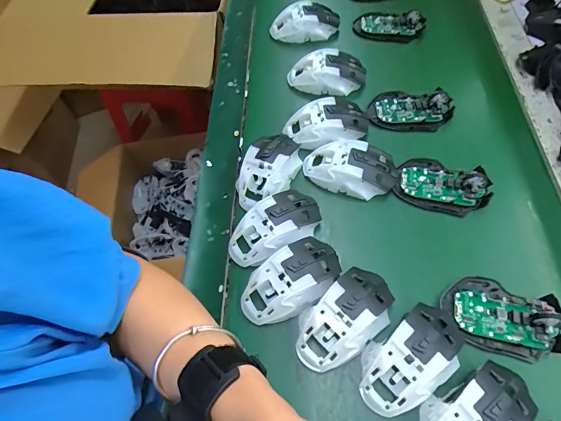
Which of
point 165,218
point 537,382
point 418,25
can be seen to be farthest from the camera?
point 165,218

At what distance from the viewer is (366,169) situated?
447 millimetres

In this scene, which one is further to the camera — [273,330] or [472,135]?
[472,135]

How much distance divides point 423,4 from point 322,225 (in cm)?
46.3

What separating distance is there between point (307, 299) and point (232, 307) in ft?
0.277

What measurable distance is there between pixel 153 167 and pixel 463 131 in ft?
2.709

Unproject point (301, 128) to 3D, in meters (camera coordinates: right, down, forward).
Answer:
(0.028, -0.111, 0.499)

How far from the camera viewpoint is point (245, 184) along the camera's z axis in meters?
0.459

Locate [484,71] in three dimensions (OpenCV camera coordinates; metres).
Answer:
(0.310, -0.212, 0.560)

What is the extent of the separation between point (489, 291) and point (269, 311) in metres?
0.235

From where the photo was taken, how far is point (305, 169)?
1.574 ft

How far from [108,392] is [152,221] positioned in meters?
0.732

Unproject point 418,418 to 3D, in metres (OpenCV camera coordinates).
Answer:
(0.129, 0.195, 0.345)

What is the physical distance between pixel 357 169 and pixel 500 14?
449 millimetres

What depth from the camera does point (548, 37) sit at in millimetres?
578

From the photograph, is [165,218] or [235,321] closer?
[235,321]

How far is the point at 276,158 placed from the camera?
0.459 metres

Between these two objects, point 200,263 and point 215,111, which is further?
point 215,111

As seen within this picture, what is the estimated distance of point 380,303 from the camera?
0.377m

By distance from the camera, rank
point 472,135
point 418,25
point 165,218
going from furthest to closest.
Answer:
point 165,218
point 418,25
point 472,135

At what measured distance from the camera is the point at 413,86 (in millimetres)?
564

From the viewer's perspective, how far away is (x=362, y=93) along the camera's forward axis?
1.849ft

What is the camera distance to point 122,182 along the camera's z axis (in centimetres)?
111.2
